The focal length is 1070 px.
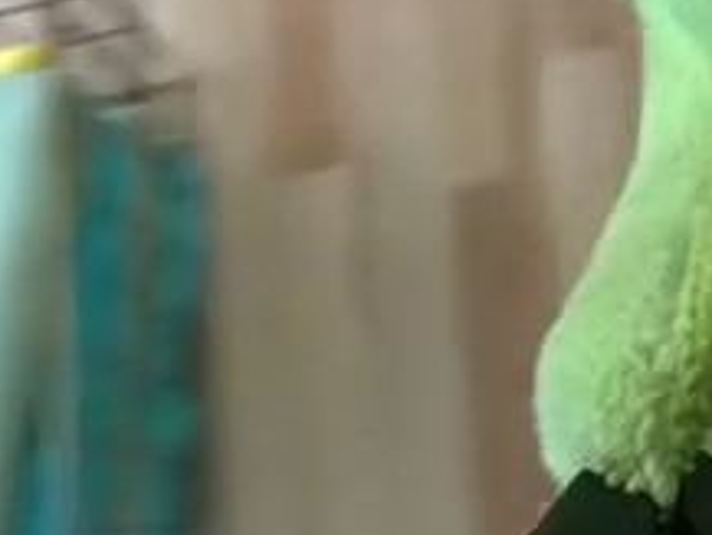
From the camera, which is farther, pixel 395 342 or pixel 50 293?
pixel 395 342

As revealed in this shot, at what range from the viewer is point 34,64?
0.417 m

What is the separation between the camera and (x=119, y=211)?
41.6 cm

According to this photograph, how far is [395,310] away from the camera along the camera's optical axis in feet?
1.414

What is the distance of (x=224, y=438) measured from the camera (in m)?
0.448

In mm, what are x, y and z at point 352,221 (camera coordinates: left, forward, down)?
(0, 448, -19)

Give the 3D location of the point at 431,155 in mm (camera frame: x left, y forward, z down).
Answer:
(-32, 440, -45)

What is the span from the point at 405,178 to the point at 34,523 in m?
0.187

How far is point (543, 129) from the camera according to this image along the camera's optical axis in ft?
1.387

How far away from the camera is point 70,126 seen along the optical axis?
38.5cm

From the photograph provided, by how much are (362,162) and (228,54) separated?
0.285 feet

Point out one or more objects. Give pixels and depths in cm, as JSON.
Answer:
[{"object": "towel", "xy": [631, 454], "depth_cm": 9.7}]

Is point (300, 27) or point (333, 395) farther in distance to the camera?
point (300, 27)

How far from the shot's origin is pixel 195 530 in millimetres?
441

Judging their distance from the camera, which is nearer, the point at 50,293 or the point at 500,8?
the point at 50,293

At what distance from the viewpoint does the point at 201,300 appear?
18.43 inches

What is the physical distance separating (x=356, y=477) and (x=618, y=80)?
187 millimetres

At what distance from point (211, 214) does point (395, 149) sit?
0.086 meters
